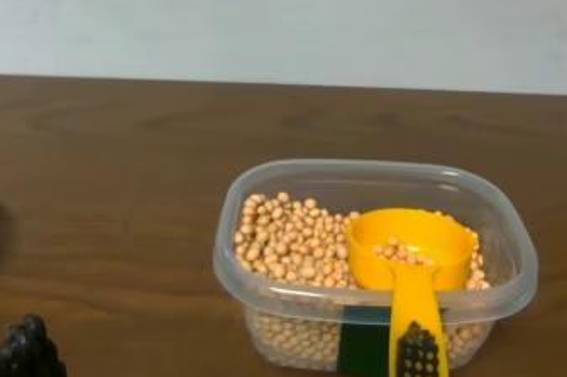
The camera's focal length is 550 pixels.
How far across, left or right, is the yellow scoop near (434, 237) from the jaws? right: 6.4 cm
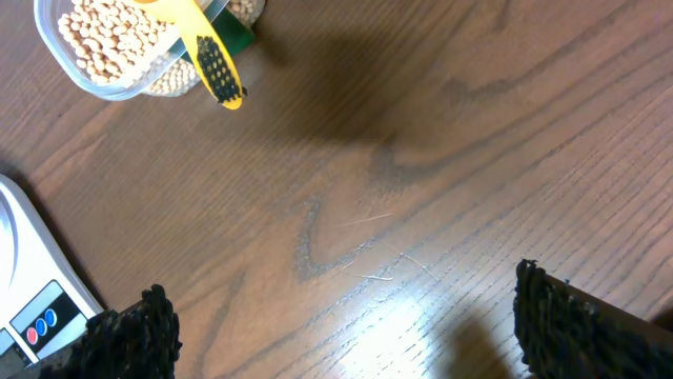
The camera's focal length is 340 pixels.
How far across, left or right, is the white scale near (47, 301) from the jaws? left: 25.4 cm
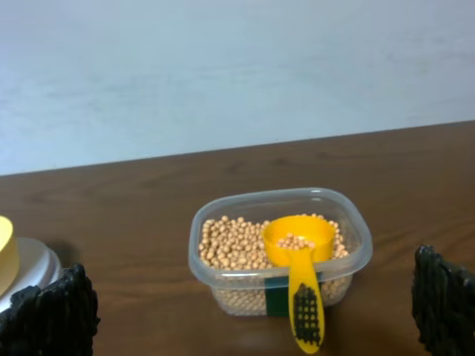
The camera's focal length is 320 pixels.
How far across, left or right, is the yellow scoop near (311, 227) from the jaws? right: 6.6 cm
